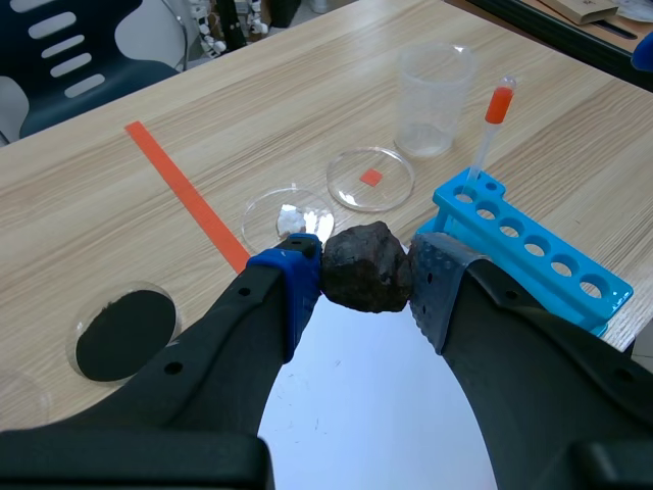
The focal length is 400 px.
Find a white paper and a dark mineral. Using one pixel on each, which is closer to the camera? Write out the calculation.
White paper: pixel (367, 409), depth ≈ 29.3 cm
Dark mineral: pixel (366, 265), depth ≈ 12.9 cm
Depths: 12.9 < 29.3
Closer to the camera: dark mineral
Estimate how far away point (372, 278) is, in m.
0.131
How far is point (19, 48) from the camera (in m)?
0.903
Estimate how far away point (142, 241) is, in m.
0.391
